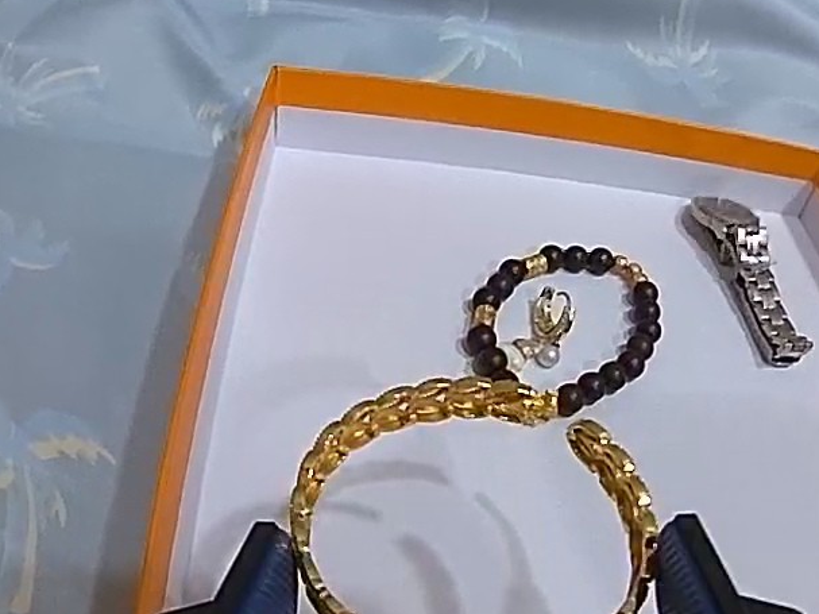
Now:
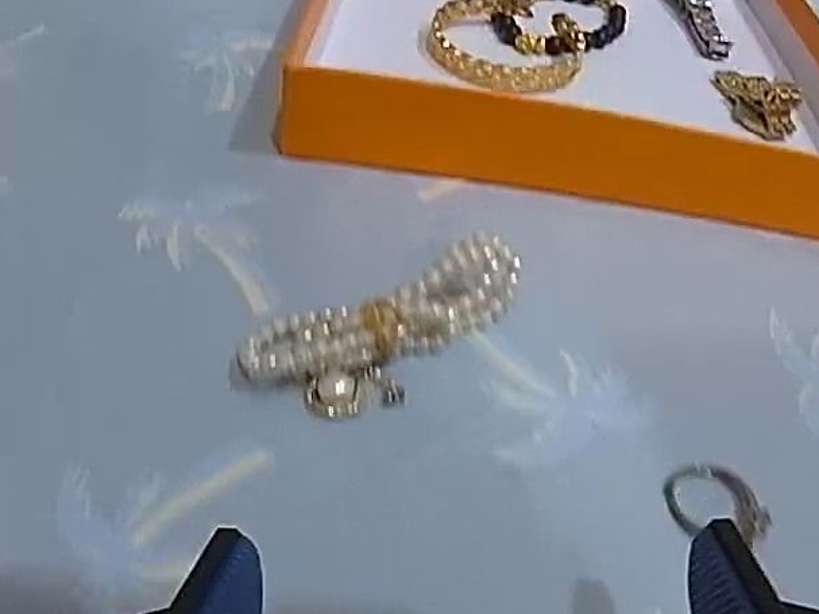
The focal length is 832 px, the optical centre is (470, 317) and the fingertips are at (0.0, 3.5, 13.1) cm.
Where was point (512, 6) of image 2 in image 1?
[494, 301]
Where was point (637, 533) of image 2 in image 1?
out of view
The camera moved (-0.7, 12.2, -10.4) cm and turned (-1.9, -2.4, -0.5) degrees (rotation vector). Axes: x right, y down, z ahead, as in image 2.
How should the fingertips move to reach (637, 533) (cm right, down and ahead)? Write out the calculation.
Same point in image 1: out of view, so can't triangulate
Depth by eye ~ 16.8 cm
Right of the camera ~ 3.5 cm
Down from the camera ~ 4.5 cm
From the fingertips = (right, down, depth) - fingertips = (3.5, 4.5, 16.8) - (0.0, 3.5, 13.1) = (3.5, 1.0, 3.7) cm
Would the fingertips close on that exact spot? no
